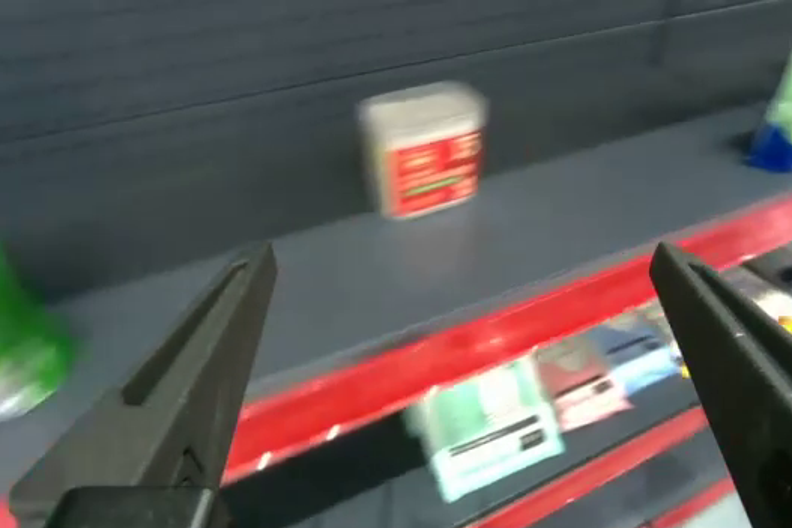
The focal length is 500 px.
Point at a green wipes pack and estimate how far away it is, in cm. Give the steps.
Position in the image: (481, 421)
Endpoints: (425, 454), (546, 399)
Size in pixels = √((546 − 425)² + (454 − 399)²) = 133 px
Actual size ≈ 18.6 cm
Distance from the camera = focal length × actual size ÷ size in pixels = 500 × 18.6 ÷ 133 = 69.9 cm
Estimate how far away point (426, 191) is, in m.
0.415
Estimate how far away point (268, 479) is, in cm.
68.5
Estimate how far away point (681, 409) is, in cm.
76.3
